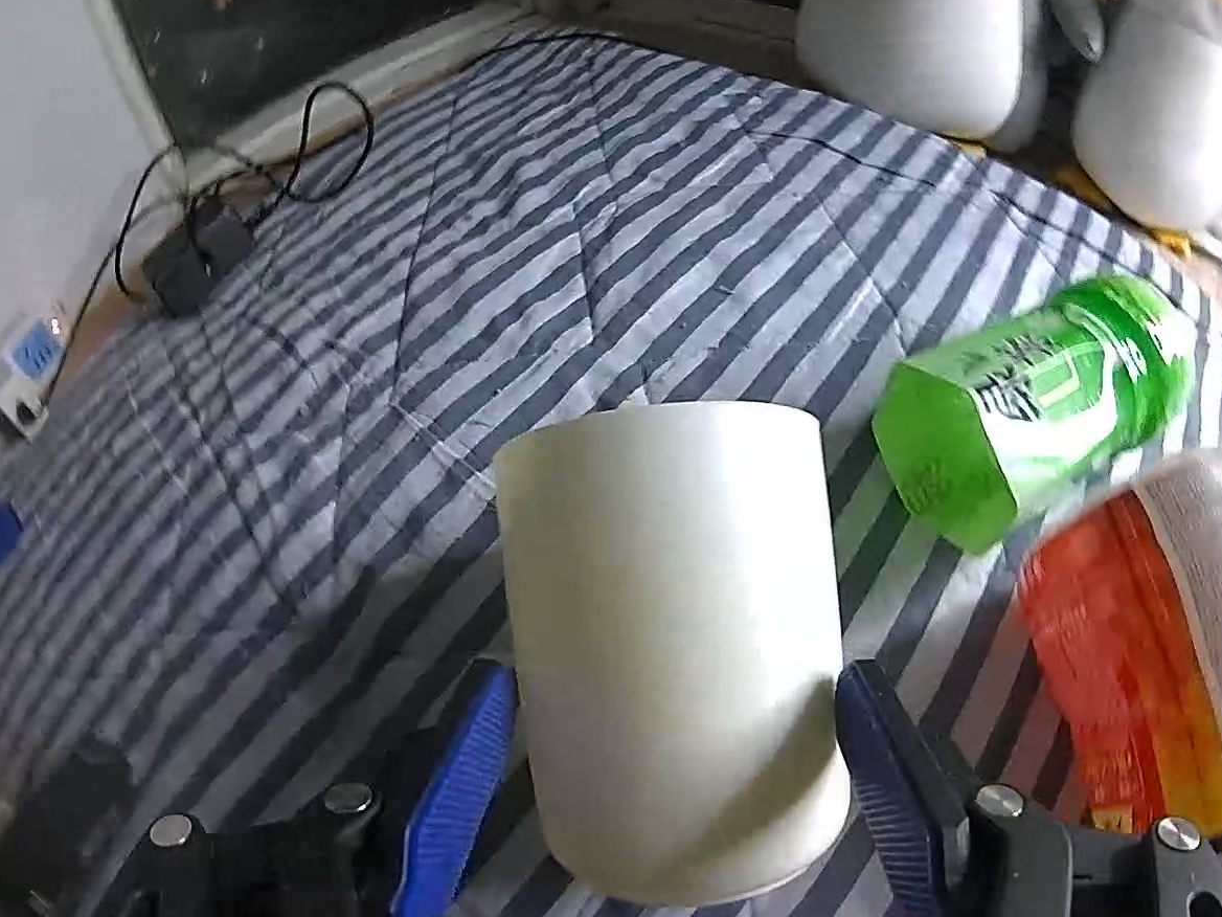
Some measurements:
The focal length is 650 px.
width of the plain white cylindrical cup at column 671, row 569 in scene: 6.5cm
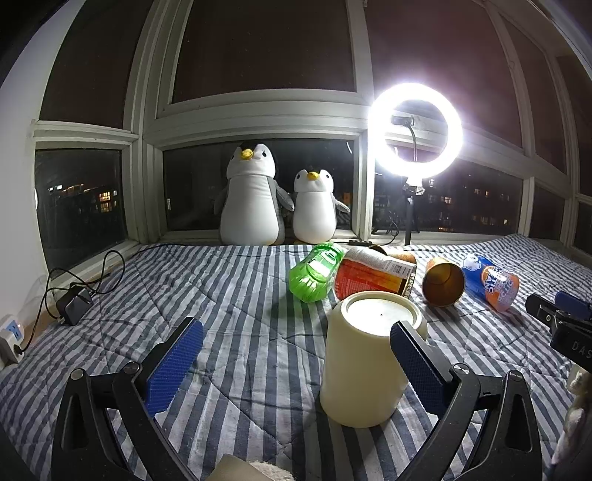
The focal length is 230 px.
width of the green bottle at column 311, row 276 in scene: 5.5cm
